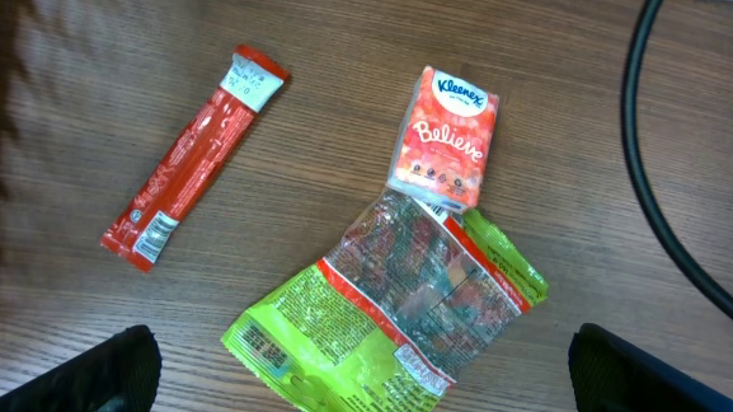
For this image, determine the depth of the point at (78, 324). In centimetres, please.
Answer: Somewhere near 26.1 cm.
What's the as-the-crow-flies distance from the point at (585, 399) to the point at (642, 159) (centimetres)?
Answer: approx 26.5 cm
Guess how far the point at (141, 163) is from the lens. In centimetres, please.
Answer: Its depth is about 25.4 cm.
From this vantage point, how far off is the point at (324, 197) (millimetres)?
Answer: It's 270 mm away.
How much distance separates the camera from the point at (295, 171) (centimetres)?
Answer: Looks like 26.6 cm.
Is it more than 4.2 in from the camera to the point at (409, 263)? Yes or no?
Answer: Yes
